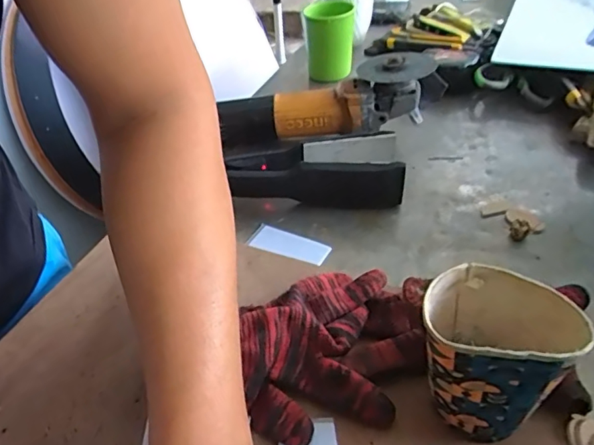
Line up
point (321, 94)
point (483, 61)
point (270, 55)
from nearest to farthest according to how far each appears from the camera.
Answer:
point (321, 94), point (483, 61), point (270, 55)

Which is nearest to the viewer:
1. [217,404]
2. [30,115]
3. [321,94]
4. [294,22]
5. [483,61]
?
[217,404]

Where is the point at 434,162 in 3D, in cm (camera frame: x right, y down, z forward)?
(15.5, -7.0, 62.5)

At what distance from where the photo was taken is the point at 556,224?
53.0cm

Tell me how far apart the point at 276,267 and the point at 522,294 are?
7.97 inches

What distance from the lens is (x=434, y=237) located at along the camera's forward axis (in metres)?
0.527

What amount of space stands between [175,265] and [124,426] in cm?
15.2

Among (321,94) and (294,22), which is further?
(294,22)

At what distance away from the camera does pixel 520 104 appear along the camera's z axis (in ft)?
2.315

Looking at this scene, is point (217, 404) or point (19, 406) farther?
point (19, 406)

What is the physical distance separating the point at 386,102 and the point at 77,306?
0.413m

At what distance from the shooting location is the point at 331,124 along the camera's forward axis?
0.631 metres

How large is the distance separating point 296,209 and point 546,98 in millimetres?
353

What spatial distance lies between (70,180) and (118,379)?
0.970 m

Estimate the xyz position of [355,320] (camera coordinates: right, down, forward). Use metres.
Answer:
(0.042, 0.074, 0.398)

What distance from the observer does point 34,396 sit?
1.219 ft

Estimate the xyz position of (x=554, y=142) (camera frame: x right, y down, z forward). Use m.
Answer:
(0.293, -0.093, 0.651)

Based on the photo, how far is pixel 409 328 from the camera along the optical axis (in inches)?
15.76

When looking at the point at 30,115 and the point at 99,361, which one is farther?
the point at 30,115

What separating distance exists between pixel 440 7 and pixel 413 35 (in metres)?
0.064

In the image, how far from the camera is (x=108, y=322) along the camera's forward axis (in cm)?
42.7

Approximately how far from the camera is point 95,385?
381 mm

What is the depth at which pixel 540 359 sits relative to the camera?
288mm
